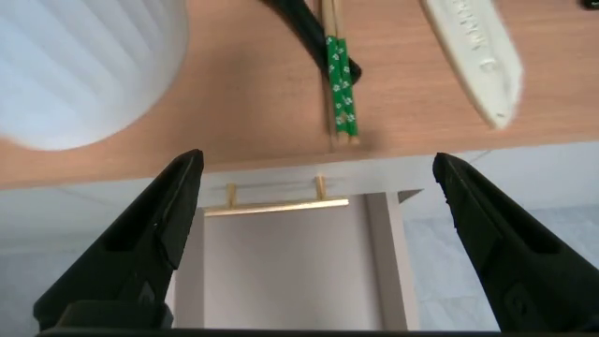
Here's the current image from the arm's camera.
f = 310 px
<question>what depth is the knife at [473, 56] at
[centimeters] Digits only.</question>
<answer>21.0</answer>
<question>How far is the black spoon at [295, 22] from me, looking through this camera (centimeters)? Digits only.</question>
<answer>21.7</answer>
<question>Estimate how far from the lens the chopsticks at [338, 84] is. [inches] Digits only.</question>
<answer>7.6</answer>
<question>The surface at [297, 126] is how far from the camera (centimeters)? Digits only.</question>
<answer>19.8</answer>
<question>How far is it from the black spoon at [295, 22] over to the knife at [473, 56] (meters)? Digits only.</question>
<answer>0.126</answer>
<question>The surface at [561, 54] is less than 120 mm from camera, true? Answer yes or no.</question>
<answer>No</answer>
